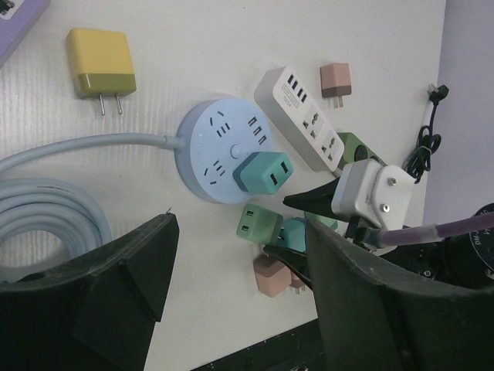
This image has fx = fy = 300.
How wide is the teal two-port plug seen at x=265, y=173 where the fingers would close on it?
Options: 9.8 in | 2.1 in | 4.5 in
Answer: 2.1 in
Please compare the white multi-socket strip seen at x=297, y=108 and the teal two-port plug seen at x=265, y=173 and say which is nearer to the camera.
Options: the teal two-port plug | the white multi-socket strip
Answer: the teal two-port plug
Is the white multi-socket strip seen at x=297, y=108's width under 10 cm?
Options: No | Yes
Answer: Yes
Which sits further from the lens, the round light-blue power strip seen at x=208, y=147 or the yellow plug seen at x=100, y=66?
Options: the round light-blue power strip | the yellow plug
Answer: the round light-blue power strip
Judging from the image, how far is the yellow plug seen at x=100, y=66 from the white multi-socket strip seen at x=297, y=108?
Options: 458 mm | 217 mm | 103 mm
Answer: 217 mm
